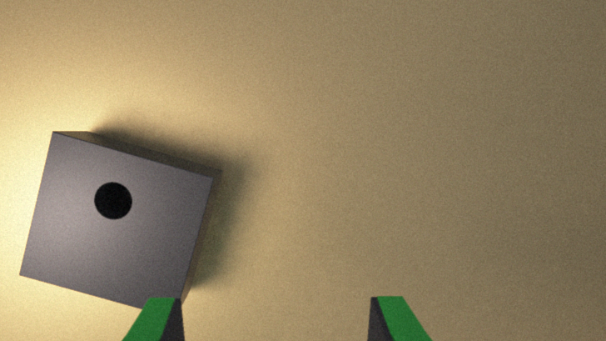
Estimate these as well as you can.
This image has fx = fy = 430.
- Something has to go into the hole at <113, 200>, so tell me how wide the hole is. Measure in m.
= 0.020
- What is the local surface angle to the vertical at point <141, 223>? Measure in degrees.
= 90
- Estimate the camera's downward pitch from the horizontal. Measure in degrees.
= 84
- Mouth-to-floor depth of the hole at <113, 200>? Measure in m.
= 0.029
